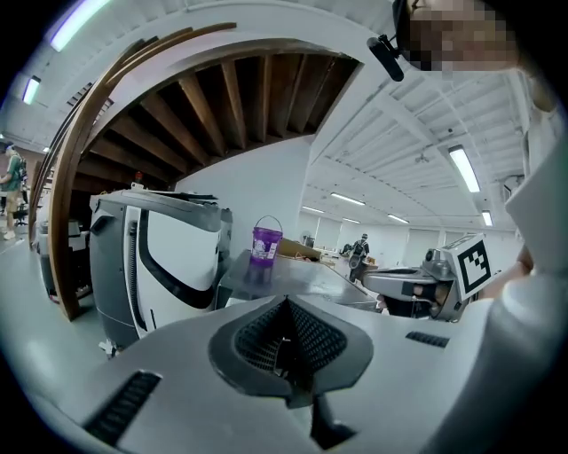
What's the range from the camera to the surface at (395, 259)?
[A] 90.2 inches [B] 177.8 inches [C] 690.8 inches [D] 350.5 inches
[B]
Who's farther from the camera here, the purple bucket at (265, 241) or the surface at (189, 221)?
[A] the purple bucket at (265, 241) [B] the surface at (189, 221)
[A]
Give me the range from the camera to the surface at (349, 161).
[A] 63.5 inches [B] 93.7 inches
[B]
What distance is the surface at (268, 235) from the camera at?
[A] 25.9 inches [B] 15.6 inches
[A]
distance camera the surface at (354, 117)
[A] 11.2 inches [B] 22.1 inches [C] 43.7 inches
[C]
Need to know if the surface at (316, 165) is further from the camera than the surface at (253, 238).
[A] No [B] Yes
[B]
